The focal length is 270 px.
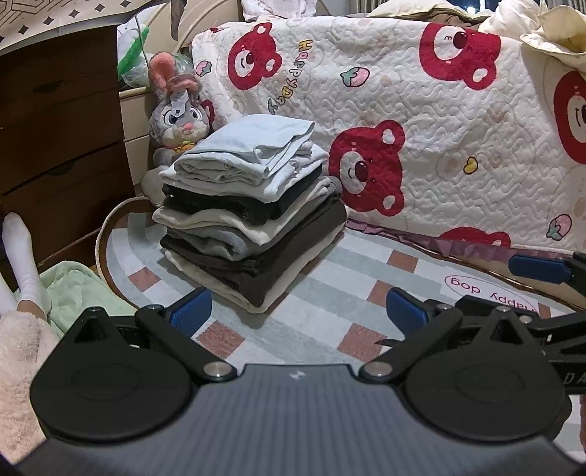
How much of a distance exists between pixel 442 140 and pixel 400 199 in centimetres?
18.2

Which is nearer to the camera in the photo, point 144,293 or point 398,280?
point 144,293

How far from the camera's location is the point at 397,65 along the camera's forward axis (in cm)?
53.1

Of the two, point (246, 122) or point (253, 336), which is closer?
point (253, 336)

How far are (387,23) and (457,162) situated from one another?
1.253 ft

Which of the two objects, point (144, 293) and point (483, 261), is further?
point (483, 261)

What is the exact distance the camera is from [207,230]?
44.4cm

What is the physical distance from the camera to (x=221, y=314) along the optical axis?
46.3 centimetres

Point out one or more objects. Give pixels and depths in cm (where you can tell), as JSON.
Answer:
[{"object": "checked rug", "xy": [330, 311], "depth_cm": 48.2}, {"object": "plush rabbit", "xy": [176, 114], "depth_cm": 70.5}, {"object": "pale green cloth", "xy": [73, 289], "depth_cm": 42.1}, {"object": "bear-print quilt", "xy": [440, 128], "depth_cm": 51.8}, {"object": "dark wooden dresser", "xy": [62, 147]}, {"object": "fluffy cream blanket", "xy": [18, 348]}]

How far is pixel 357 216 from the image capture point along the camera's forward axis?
729 mm

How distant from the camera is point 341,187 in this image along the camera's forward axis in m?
0.687

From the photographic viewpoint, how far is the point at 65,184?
0.433m

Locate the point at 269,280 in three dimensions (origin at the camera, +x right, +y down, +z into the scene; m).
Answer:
(-0.042, 0.086, 0.436)

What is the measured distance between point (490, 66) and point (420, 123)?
0.762ft

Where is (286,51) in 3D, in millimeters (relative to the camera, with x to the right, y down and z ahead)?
(-25, -507, 672)

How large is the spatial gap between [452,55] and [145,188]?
829mm

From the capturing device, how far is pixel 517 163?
441 millimetres

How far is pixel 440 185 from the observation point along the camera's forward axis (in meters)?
0.570
